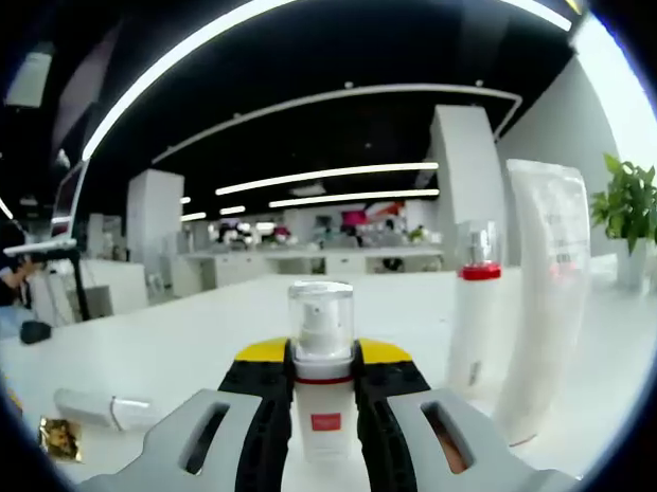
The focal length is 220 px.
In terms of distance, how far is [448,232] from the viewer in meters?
2.513

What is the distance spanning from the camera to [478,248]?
159 millimetres

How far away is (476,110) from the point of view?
80.91 inches

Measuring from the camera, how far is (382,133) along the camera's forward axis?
3342 millimetres

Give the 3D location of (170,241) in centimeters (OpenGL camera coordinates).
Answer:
(-286.4, 6.6, -335.1)

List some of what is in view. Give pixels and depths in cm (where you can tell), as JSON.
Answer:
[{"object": "small pump bottle", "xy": [323, 381], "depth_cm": 8.7}, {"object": "tall white tube", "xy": [544, 307]}, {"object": "white table", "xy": [200, 350], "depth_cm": 27.2}, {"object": "red-collared bottle", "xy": [478, 317], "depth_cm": 14.7}]

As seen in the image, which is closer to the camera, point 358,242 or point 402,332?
point 402,332

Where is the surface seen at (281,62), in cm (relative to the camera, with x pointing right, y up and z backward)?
(-49.7, 195.7, -177.5)

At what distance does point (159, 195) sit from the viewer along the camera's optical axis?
3.371 meters

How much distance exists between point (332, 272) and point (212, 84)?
8.772ft

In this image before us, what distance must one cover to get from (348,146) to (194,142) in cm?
281.3

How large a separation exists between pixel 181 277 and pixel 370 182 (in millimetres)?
4099

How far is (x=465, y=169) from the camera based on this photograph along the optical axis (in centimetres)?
219.1

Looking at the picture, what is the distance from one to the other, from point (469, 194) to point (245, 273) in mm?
2845

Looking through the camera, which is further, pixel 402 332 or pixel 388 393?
pixel 402 332

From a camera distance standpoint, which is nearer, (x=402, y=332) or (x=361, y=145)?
(x=402, y=332)

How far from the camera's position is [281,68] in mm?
1857

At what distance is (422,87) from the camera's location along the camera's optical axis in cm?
192.3
